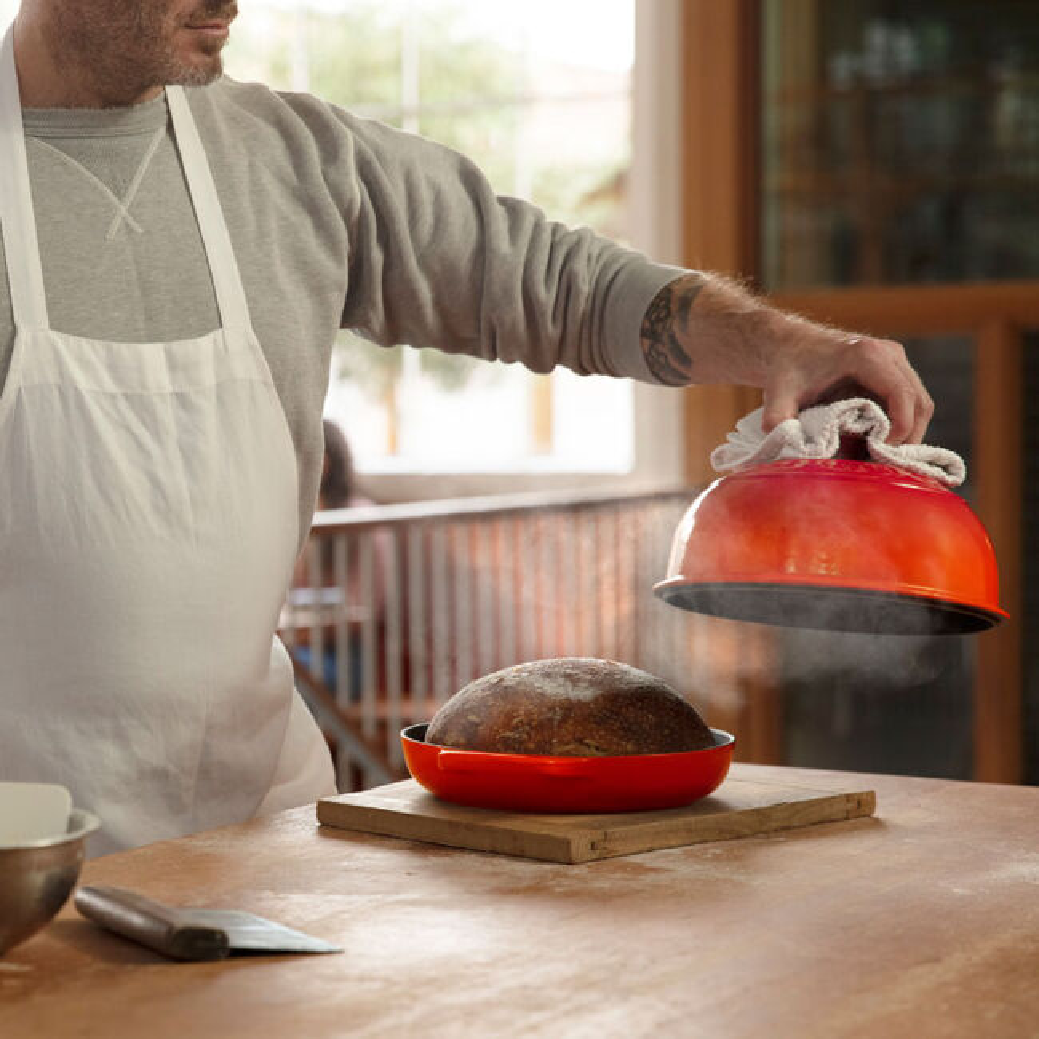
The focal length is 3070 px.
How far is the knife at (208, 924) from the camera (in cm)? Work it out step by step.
Edge pixels: (73, 902), (341, 951)
Physical size across the line of sight ≈ 17.3 cm
Size in pixels = √((341 − 73)² + (951 − 902)²) = 272 px
Depth = focal length × physical size ÷ size in pixels = 3070 × 17.3 ÷ 272 = 195.3 cm
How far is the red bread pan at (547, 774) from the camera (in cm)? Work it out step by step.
Edge pixels: (405, 762), (730, 768)
Physical size across the line of sight ≈ 23.7 cm
Size in pixels = √((730 − 405)² + (768 − 762)²) = 325 px
Depth = focal length × physical size ÷ size in pixels = 3070 × 23.7 ÷ 325 = 223.9 cm
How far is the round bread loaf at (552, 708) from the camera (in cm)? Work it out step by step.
Edge pixels: (424, 733), (712, 733)
Physical size across the line of sight ≈ 21.2 cm
Size in pixels = 712 − 424 = 288 px
Depth = focal length × physical size ÷ size in pixels = 3070 × 21.2 ÷ 288 = 226.0 cm
